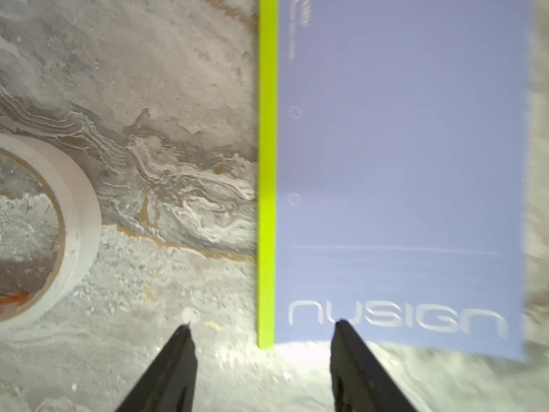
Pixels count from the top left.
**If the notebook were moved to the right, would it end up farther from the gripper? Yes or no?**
yes

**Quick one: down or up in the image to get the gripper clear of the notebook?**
down

